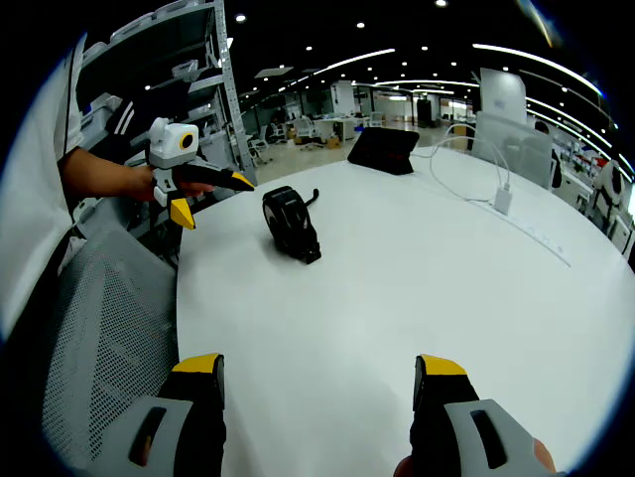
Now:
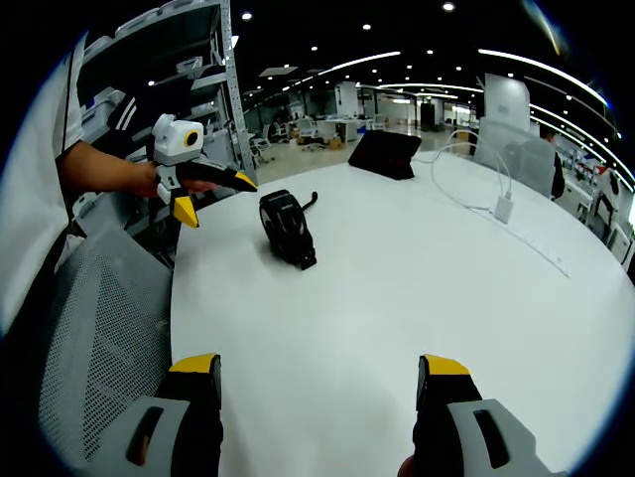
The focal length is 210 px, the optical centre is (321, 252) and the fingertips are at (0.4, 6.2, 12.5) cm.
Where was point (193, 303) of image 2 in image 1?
[197, 303]
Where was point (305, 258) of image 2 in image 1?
[309, 253]
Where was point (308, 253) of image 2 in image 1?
[312, 247]
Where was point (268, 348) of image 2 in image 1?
[274, 344]
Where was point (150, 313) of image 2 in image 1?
[155, 314]
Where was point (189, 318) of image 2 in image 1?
[194, 318]
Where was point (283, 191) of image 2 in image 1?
[286, 187]
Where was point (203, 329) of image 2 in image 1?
[208, 328]
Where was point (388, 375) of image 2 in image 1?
[390, 373]
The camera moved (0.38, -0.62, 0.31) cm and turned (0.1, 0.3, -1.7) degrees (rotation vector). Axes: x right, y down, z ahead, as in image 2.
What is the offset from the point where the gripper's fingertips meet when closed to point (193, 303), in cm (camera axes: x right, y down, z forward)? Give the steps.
Same point in image 1: (197, 303)
Lens distortion: too large to triangulate
Estimated depth ~ 24.1 cm
Right of the camera ~ -17.2 cm
Down from the camera ~ 6.9 cm
Offset = (right, down, depth) - fingertips = (-17.2, 6.9, 24.1) - (0.4, 6.2, 12.5) = (-17.6, 0.7, 11.6) cm
Would closing now pinch that exact spot? no
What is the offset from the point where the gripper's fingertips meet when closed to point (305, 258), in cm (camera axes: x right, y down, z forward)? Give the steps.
Same point in image 1: (309, 253)
Lens distortion: small
Without the rotation = (309, 253) rotated by (-0.1, -0.3, 1.7) degrees = (308, 253)
Shift in y = 253 - 258 = -5 px, too small to triangulate
Estimated depth ~ 26.9 cm
Right of the camera = (x - centre x) * depth / focal length = (305 - 321) * 26.9 / 210 = -2.0 cm
Down from the camera = (y - centre y) * depth / focal length = (258 - 252) * 26.9 / 210 = 0.8 cm
Offset = (right, down, depth) - fingertips = (-2.0, 0.8, 26.9) - (0.4, 6.2, 12.5) = (-2.4, -5.4, 14.4) cm
Would closing now pinch that exact spot? no
